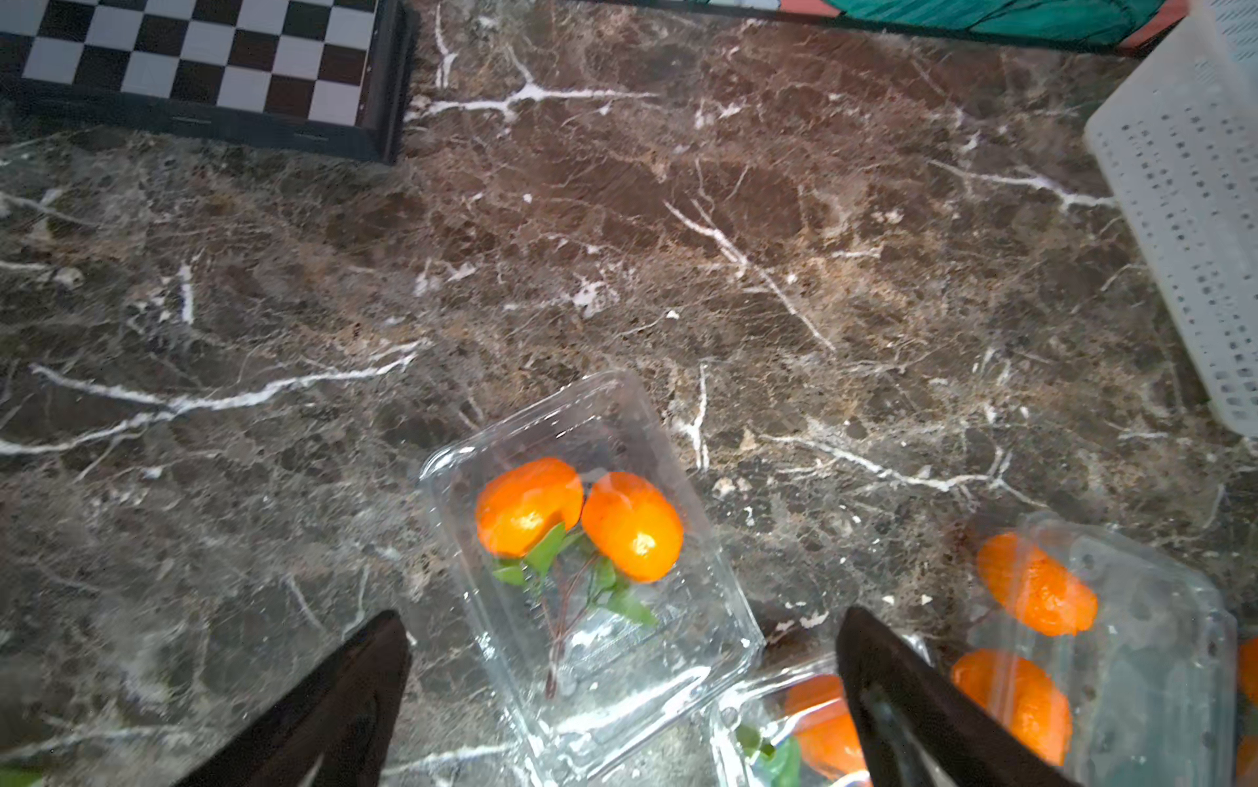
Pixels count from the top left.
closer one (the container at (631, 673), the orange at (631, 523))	the orange
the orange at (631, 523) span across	6 cm
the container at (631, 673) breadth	17 cm
